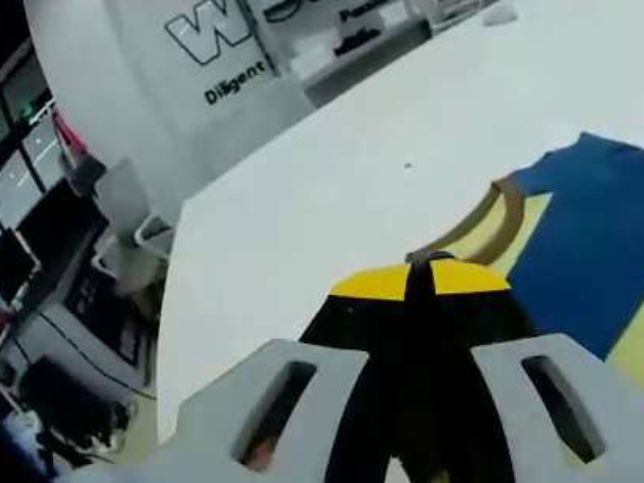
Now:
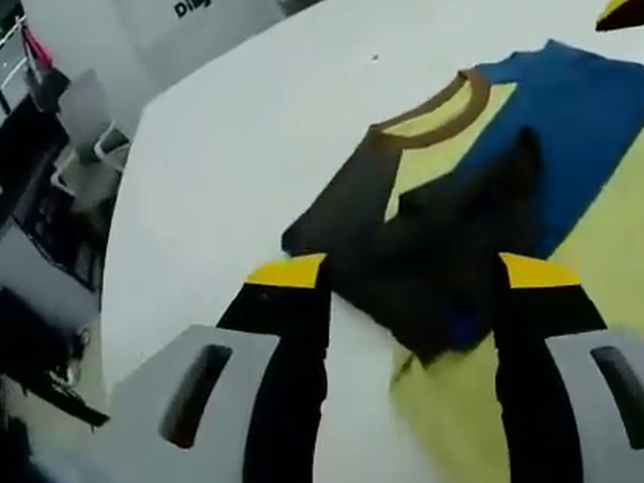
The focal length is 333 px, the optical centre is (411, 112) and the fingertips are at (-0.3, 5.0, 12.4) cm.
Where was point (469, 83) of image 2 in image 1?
[503, 196]
